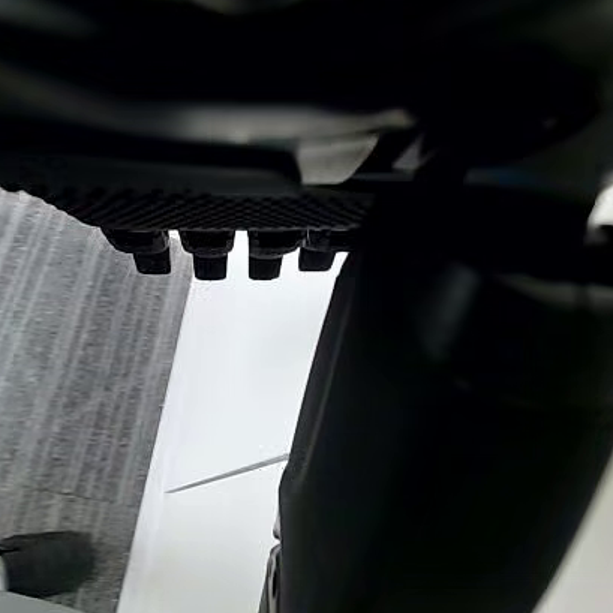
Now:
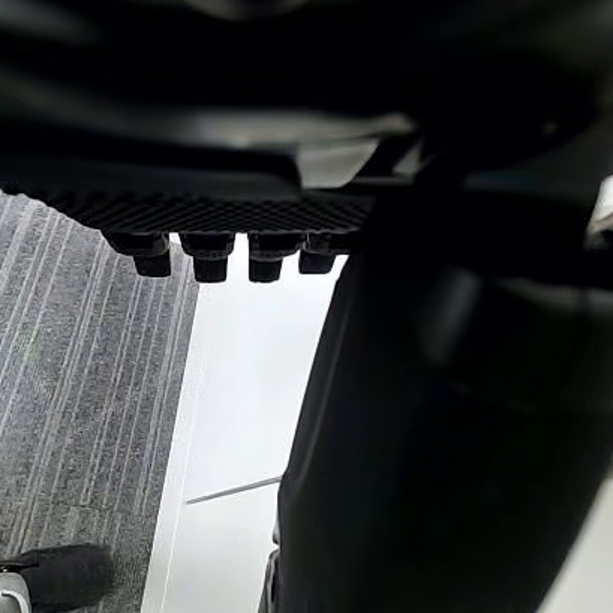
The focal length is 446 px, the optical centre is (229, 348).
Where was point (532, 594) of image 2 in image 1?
on the gripper
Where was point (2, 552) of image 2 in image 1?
out of view
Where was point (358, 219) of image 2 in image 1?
on the gripper
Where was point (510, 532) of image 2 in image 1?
on the gripper
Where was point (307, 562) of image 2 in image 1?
on the gripper
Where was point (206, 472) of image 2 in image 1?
[187, 461]
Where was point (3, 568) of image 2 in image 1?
out of view
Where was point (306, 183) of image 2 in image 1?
on the gripper
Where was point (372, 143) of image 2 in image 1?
on the gripper
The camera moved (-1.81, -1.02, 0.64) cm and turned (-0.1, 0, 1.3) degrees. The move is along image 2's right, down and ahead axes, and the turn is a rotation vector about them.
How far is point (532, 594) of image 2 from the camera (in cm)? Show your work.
In image 1: it moves with the camera, so can't triangulate
Estimated depth ≈ 6.7 cm
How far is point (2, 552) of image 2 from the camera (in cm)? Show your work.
In image 1: out of view, so can't triangulate
Estimated depth ≈ 54.1 cm
